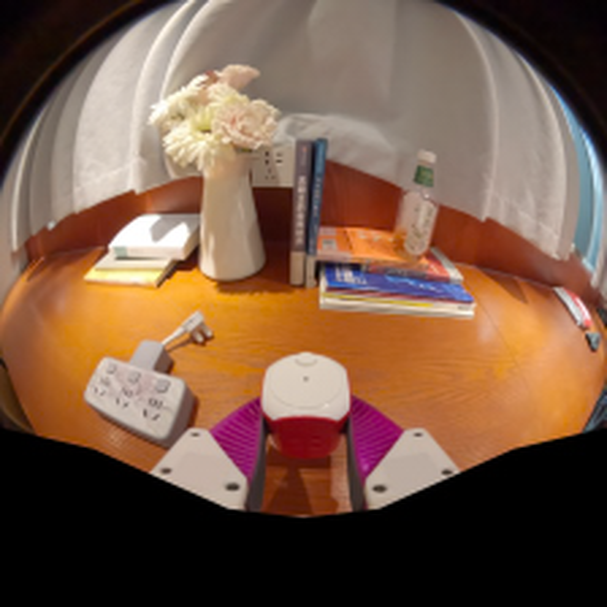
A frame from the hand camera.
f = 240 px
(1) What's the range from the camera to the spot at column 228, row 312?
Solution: 0.35 meters
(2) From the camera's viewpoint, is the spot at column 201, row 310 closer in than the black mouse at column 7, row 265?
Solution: black mouse not visible
